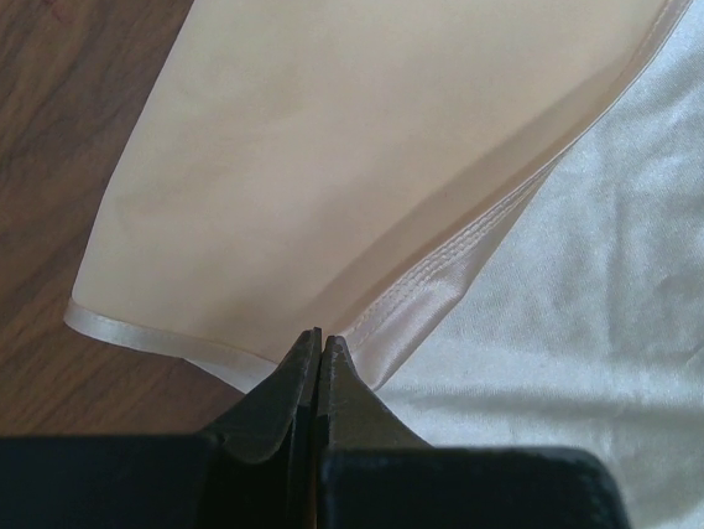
What's the depth to point 564,92? In metres, please. Just the number.
Answer: 0.182
Looking at this photo, what's the depth of point 381,119? In metres, please. Just the number.
Answer: 0.180
What is the depth value of point 321,67? In metres, please. Just the number.
Answer: 0.174
What depth would a depth sensor at the camera report for point 374,24? In metres, please. Just the number.
Answer: 0.172
What distance separates point 447,295 from the camera? In metres, please. Just the number.
Answer: 0.196
